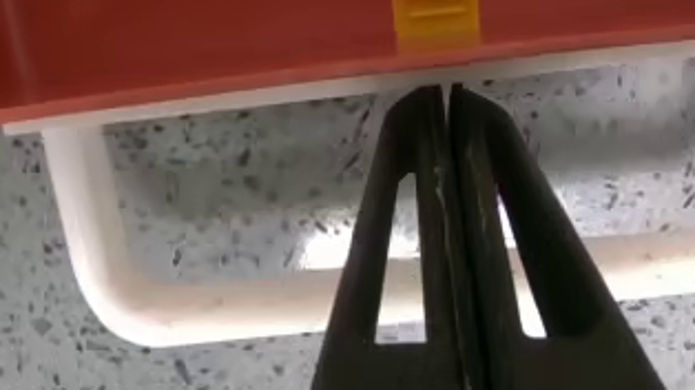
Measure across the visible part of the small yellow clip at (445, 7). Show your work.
Actual span: about 1.4 cm
Endpoints: (395, 11), (477, 6)
Span in pixels = sqrt((477 - 395)^2 + (11 - 6)^2) = 82 px
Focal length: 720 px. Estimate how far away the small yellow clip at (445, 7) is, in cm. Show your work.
Depth = focal length * actual span / span in pixels = 720 * 1.4 / 82 = 12.3 cm
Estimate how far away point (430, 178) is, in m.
0.107
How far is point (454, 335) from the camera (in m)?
0.084
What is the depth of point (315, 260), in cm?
18.3
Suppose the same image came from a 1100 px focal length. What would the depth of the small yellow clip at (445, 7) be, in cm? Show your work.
Depth = focal length * actual span / span in pixels = 1100 * 1.4 / 82 = 18.8 cm
